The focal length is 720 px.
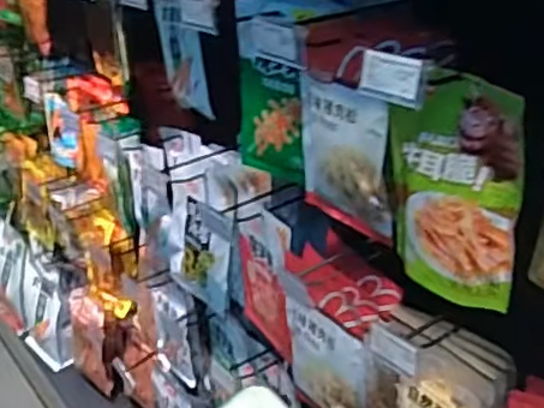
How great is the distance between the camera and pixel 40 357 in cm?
219.1

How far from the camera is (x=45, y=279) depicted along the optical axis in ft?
6.989

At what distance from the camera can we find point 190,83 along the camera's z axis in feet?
4.235

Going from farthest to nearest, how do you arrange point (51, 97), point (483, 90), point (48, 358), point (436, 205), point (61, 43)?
1. point (48, 358)
2. point (51, 97)
3. point (61, 43)
4. point (436, 205)
5. point (483, 90)

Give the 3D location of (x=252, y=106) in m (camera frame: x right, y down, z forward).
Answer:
(-0.028, -0.145, 1.059)

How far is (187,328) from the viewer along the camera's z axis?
1.481 meters

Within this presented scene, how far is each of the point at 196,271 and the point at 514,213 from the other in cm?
68.3

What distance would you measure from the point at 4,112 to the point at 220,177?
47.06 inches

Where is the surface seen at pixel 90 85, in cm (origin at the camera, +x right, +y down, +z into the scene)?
(-41.1, -26.8, 162.8)

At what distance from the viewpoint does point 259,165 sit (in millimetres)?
1099

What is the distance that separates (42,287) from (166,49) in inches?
43.29

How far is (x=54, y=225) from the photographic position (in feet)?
6.273

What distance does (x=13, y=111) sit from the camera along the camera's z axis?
6.886 feet

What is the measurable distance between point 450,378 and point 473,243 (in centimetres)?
19.5

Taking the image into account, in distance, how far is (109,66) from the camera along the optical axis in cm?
163.1

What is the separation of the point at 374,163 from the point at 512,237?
18.5 centimetres

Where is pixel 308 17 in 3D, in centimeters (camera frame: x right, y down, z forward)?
(4.8, -24.6, 94.7)

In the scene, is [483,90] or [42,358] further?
[42,358]

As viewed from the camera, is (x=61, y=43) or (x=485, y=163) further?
(x=61, y=43)

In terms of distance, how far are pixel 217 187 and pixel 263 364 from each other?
34.0 cm

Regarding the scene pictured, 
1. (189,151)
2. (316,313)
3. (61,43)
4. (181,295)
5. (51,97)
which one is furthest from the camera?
(51,97)

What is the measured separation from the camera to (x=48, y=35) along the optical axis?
63.87 inches

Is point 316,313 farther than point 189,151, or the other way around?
point 189,151
